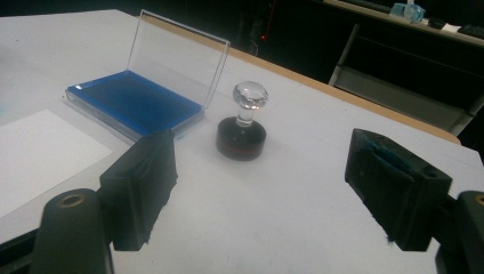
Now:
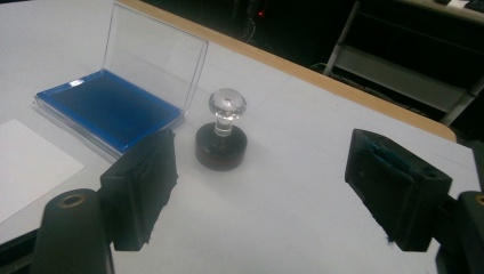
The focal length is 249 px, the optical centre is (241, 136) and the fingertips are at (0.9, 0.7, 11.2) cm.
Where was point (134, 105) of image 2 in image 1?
[157, 101]
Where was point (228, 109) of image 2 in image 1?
[252, 97]
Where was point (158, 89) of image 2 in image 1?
[179, 88]
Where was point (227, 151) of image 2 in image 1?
[248, 141]
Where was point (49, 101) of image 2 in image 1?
[79, 93]
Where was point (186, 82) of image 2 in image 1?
[205, 85]
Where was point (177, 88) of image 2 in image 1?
[197, 89]
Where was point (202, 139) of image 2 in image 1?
[224, 130]
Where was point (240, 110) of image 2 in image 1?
[263, 100]
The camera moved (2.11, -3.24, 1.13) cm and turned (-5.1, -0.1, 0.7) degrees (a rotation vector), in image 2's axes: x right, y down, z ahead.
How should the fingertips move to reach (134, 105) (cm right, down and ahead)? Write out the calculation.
In image 1: (157, 101)
Lens distortion: small
With the camera's turn undone = (157, 101) rotated by (5.1, 0.1, -0.7) degrees = (156, 79)
Disparity in y = 79 - 105 = -26 px
Pixels from centre = 79 - 136 = -57 px
Depth = (focal length * move down - pixels from centre * move ahead) / disparity = (249 * (-3.24) - (-57) * 1.13) / (-26) = (-806.76 - (-64.41)) / (-26) = -742.35 / (-26) = 28.6 cm
Right of the camera = (x - centre x) * depth / focal length = (134 - 241) * 28.6 / 249 = -12.3 cm
Down from the camera = (y - centre y) * depth / focal length = (105 - 136) * 28.6 / 249 = -3.6 cm
Offset = (right, down, depth) - fingertips = (-12.3, -3.6, 28.6) - (0.9, 0.7, 11.2) = (-13.2, -4.3, 17.4) cm
Would the fingertips close on that exact spot? no
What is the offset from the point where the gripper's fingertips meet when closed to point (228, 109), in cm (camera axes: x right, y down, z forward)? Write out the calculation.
In image 1: (252, 97)
Lens distortion: small
With the camera's turn undone = (252, 97) rotated by (5.1, 0.1, -0.7) degrees = (252, 74)
Disparity in y = 74 - 109 = -35 px
Pixels from centre = 74 - 136 = -62 px
Depth = (focal length * move down - pixels from centre * move ahead) / disparity = (249 * (-3.24) - (-62) * 1.13) / (-35) = (-806.76 - (-70.06)) / (-35) = -736.7 / (-35) = 21.0 cm
Right of the camera = (x - centre x) * depth / focal length = (228 - 241) * 21.0 / 249 = -1.1 cm
Down from the camera = (y - centre y) * depth / focal length = (109 - 136) * 21.0 / 249 = -2.3 cm
Offset = (right, down, depth) - fingertips = (-1.1, -2.3, 21.0) - (0.9, 0.7, 11.2) = (-2.0, -3.0, 9.8) cm
Would the fingertips close on that exact spot? no
